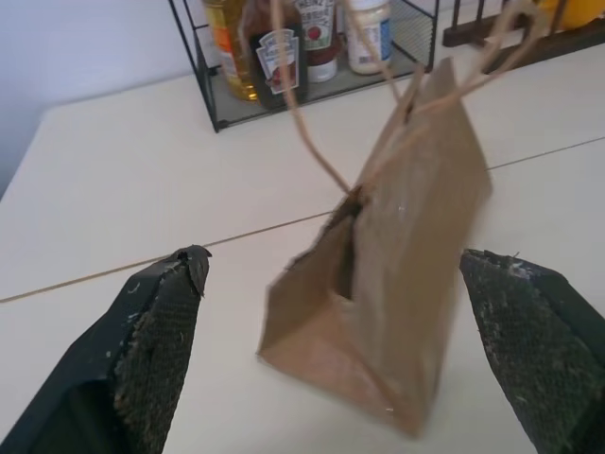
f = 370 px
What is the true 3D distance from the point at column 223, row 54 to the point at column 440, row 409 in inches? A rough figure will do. 18
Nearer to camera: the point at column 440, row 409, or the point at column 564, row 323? point at column 564, row 323
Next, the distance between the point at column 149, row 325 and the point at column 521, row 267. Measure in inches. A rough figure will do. 3
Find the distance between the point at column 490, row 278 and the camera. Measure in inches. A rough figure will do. 3
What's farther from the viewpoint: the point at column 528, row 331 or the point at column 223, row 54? point at column 223, row 54
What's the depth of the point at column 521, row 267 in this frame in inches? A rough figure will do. 3
